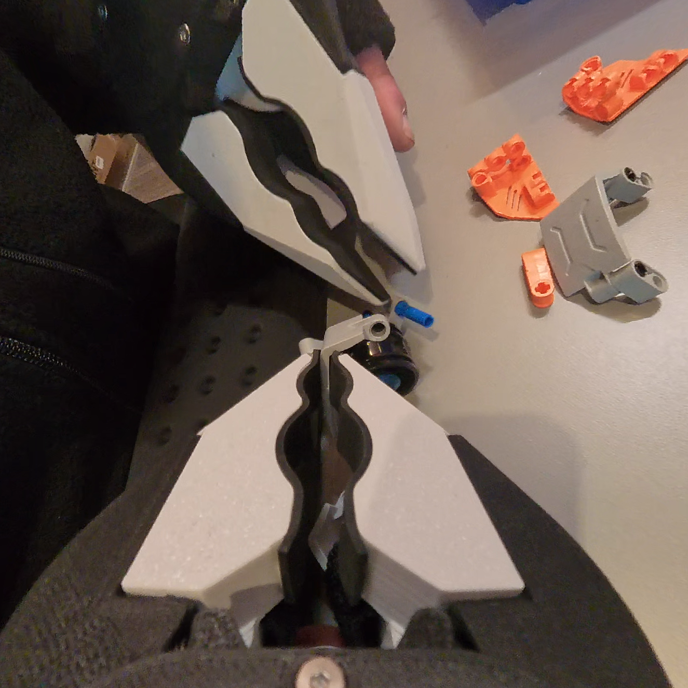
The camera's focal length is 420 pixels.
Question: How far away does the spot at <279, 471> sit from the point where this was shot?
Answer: around 3.2 in

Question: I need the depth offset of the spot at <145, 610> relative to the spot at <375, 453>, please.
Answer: around -1.3 in

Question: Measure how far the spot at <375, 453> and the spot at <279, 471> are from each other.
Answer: around 0.8 in

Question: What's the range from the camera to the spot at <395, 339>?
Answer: around 5.6 in

